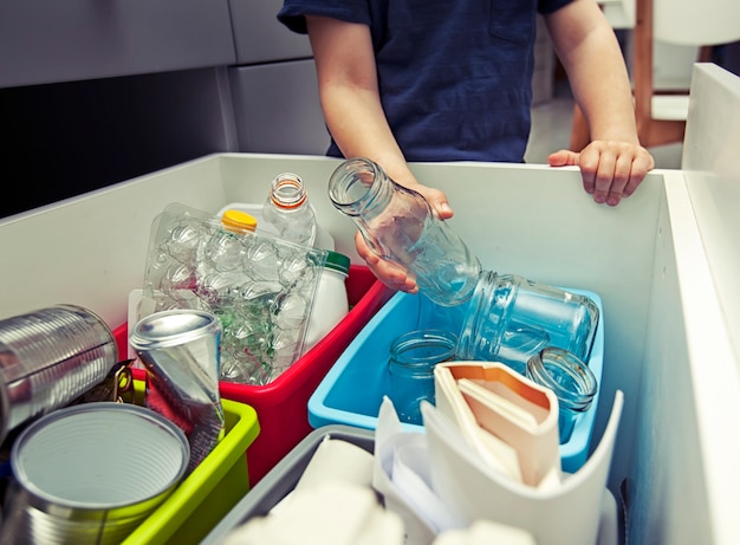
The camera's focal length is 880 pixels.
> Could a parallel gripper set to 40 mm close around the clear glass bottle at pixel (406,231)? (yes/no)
no
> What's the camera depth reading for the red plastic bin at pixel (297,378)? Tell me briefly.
729 mm.
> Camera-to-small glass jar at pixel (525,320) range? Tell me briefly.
806 mm, roughly.
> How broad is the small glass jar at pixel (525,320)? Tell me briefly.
About 85 mm across.
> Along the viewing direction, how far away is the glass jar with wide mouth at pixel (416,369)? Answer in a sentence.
It's 759 mm away.
